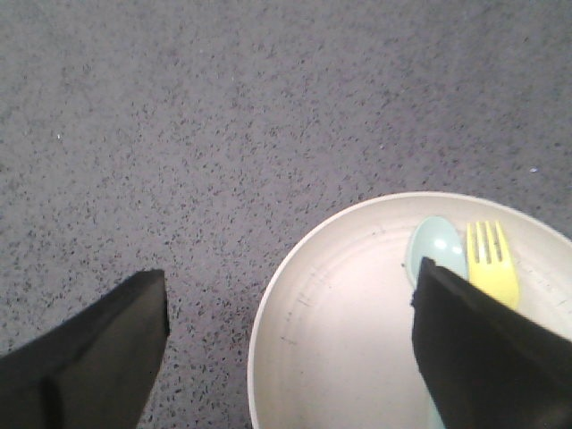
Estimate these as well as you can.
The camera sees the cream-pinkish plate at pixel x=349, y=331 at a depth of 25.4cm.
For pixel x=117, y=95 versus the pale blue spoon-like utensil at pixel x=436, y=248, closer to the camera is the pale blue spoon-like utensil at pixel x=436, y=248.
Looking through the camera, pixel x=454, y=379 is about 9.4cm away.
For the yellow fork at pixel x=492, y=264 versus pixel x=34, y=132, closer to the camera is the yellow fork at pixel x=492, y=264.
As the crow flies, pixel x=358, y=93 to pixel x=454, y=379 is 28.6cm.
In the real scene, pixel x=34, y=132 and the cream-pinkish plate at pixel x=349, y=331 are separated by 29.1cm, point to point.
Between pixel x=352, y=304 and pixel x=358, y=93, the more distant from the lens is pixel x=358, y=93.
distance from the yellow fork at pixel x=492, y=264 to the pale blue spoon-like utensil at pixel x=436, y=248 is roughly 3.2cm
